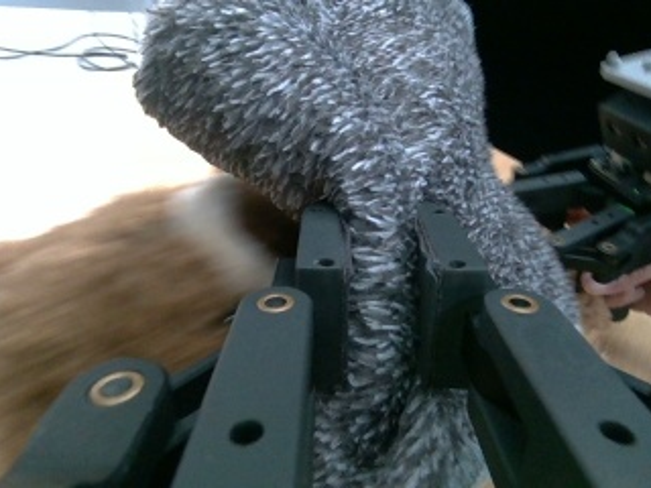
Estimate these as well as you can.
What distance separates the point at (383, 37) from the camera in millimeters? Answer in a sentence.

The distance between the lens and the point at (383, 37) is 124 mm.

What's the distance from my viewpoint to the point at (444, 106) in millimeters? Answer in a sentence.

The depth of the point at (444, 106) is 118 mm.

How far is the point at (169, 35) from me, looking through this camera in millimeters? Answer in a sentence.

Relative to the camera, the point at (169, 35) sits at a depth of 105 mm.

